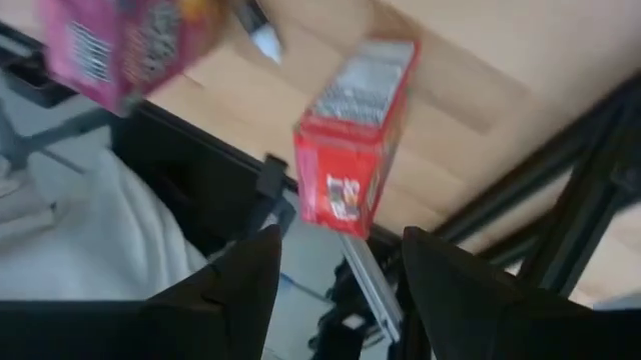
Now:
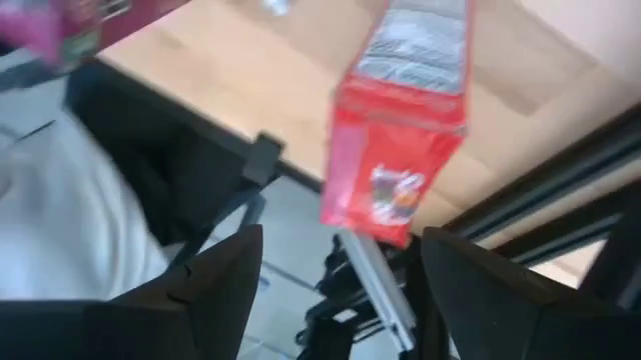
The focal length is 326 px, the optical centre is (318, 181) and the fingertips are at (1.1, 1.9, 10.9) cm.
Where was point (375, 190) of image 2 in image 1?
[330, 193]
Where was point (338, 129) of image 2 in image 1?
[298, 152]
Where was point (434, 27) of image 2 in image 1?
[378, 74]
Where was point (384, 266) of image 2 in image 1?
[376, 269]
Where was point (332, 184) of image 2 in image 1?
[302, 190]
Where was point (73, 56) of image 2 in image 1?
[127, 106]
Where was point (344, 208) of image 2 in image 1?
[313, 208]
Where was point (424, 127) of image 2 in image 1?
[356, 148]
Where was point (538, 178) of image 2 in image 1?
[501, 186]
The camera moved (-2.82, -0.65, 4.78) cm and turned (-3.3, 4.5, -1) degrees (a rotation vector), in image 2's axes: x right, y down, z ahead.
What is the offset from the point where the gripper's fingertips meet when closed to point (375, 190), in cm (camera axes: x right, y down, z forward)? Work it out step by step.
Same point in image 1: (330, 193)
Lens distortion: small
With the camera's turn undone = (330, 193) rotated by (3.3, -4.5, 1) degrees = (304, 174)
Shift in x = 304 - 375 = -71 px
Pixels from centre = 304 - 318 = -14 px
Depth = (focal length * move right - pixels from centre * move ahead) / shift = (326 * (-2.82) - (-14) * 4.78) / (-71) = (-919.32 - (-66.92)) / (-71) = -852.4 / (-71) = 12.0 cm
Right of the camera = (x - centre x) * depth / focal length = (375 - 318) * 12.0 / 326 = 2.1 cm
Down from the camera = (y - centre y) * depth / focal length = (190 - 181) * 12.0 / 326 = 0.3 cm
From the fingertips = (right, down, depth) - fingertips = (2.1, 0.3, 12.0) - (1.1, 1.9, 10.9) = (1.0, -1.6, 1.1) cm
Between the fingers? no
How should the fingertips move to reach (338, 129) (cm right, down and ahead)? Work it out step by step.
Same point in image 1: (298, 152)
Lens distortion: small
With the camera's turn undone = (298, 152) rotated by (3.3, -4.5, 1) degrees = (273, 132)
Shift in x = 273 - 338 = -65 px
Pixels from centre = 273 - 318 = -45 px
Depth = (focal length * move right - pixels from centre * move ahead) / shift = (326 * (-2.82) - (-45) * 4.78) / (-65) = (-919.32 - (-215.1)) / (-65) = -704.22 / (-65) = 10.8 cm
Right of the camera = (x - centre x) * depth / focal length = (338 - 318) * 10.8 / 326 = 0.7 cm
Down from the camera = (y - centre y) * depth / focal length = (129 - 181) * 10.8 / 326 = -1.7 cm
From the fingertips = (right, down, depth) - fingertips = (0.7, -1.7, 10.8) - (1.1, 1.9, 10.9) = (-0.4, -3.6, -0.1) cm
Between the fingers? no
